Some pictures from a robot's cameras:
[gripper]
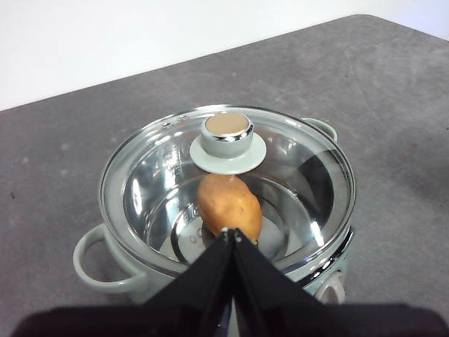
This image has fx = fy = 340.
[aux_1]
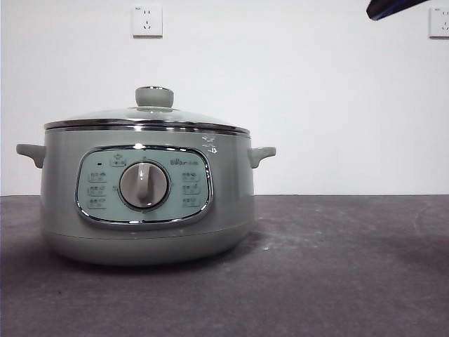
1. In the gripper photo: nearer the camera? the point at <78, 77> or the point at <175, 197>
The point at <175, 197>.
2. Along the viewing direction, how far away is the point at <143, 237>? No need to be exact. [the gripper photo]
0.29 metres.
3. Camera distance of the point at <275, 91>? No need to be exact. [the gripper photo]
0.72 metres.
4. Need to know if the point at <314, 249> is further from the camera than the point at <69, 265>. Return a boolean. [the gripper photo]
False
